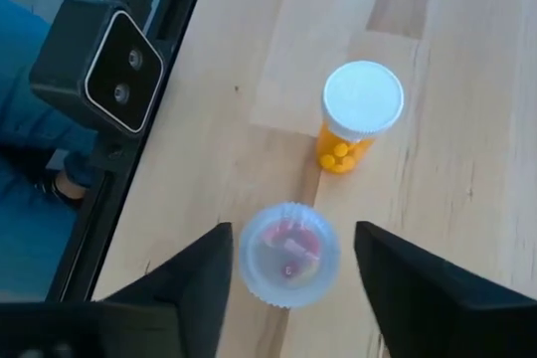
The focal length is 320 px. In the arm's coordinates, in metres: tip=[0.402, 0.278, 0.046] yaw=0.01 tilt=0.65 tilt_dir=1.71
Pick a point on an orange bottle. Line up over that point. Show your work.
Orange bottle: pixel (352, 123)
Where the gripper would land: (299, 233)
Gap right in the image ≈ 0.017 m
Gap up in the image ≈ 0.034 m
Image right, in the arm's axes = (cos(yaw), sin(yaw)) = (cos(0.01), sin(0.01)) = (1.000, 0.010)
Image up, in the arm's axes = (-sin(yaw), cos(yaw)) = (-0.010, 1.000)
Move = gap right × image right + gap up × image up = 0.017 × (1.000, 0.010) + 0.034 × (-0.010, 1.000) = (0.017, 0.034) m
Target = tip + move = (0.402, 0.278) + (0.017, 0.034) = (0.419, 0.312) m
Distance to move = √(0.017² + 0.034²) = 0.038 m
Lined up before moving (within 0.02 m)? 0.038 ≥ 0.02, so no
